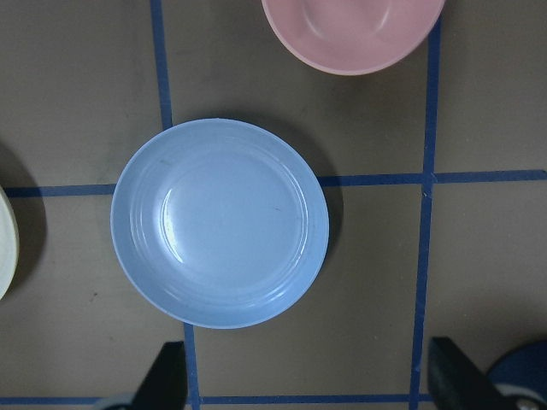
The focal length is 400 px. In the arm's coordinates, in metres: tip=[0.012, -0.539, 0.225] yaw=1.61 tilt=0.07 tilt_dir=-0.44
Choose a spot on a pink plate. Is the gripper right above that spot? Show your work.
Pink plate: at (346, 38)
Going straight down, the gripper lands at: (296, 223)
Gap right in the picture ≈ 0.044 m
Gap up in the picture ≈ 0.164 m
Picture right, in the arm's axes = (cos(yaw), sin(yaw)) = (cos(1.61), sin(1.61)) = (-0.039, 0.999)
Picture up, in the arm's axes = (-sin(yaw), cos(yaw)) = (-0.999, -0.039)
Move = gap right × picture right + gap up × picture up = 0.044 × (-0.039, 0.999) + 0.164 × (-0.999, -0.039) = (-0.166, 0.038) m
New position = tip + move = (0.012, -0.539) + (-0.166, 0.038) = (-0.154, -0.501) m
Length of the move = √((-0.166)² + 0.038²) = 0.170 m
Lined up (within 0.02 m)? 0.170 ≥ 0.02, so no
